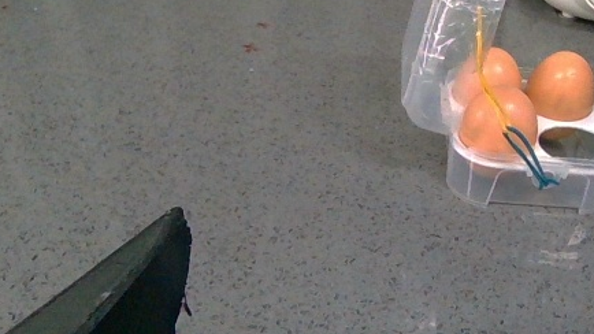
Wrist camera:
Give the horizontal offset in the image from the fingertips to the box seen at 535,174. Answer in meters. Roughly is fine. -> 0.08 right
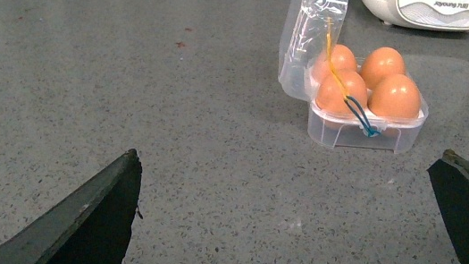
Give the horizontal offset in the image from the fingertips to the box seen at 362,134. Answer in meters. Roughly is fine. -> 0.08 right
